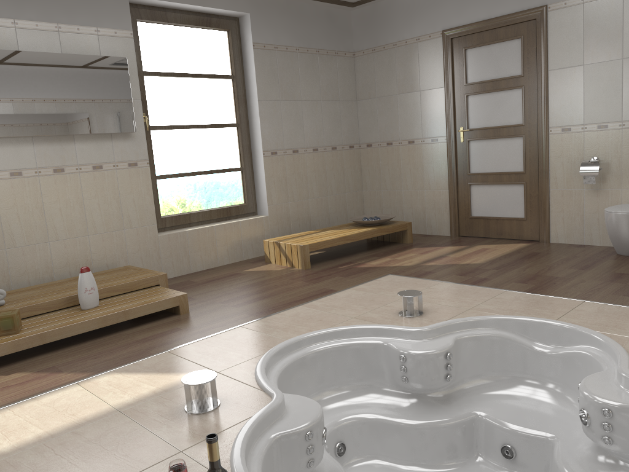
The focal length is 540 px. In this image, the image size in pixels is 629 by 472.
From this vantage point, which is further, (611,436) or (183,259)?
(183,259)

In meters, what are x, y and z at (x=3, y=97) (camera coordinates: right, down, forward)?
(-2.19, -0.97, 3.83)

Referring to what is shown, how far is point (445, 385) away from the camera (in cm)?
294

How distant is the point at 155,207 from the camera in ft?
16.2

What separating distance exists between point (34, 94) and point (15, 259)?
1218mm

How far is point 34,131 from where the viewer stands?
3.98 meters

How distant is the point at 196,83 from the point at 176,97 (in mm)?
272

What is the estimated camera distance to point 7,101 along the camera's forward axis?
385cm

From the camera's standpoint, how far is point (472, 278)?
4056 mm

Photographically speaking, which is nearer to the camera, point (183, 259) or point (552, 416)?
point (552, 416)

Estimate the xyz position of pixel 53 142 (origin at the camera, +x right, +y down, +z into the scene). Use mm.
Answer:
(-1994, -710, 4156)

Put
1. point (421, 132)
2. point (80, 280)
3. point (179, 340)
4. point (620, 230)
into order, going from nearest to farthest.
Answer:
point (179, 340) → point (80, 280) → point (620, 230) → point (421, 132)

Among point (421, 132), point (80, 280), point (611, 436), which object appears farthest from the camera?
point (421, 132)

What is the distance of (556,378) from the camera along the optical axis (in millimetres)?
2916

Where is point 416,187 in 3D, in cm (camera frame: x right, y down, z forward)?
(115, -54, 611)

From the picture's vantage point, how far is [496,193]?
18.0 ft

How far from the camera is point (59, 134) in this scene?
162 inches

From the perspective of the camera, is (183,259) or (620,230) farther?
(183,259)

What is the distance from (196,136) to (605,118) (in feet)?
12.0

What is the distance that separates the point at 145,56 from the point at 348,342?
328 centimetres

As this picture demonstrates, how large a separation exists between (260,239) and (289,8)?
2.44m

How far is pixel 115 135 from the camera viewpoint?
4491mm

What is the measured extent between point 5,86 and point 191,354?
2.43 meters
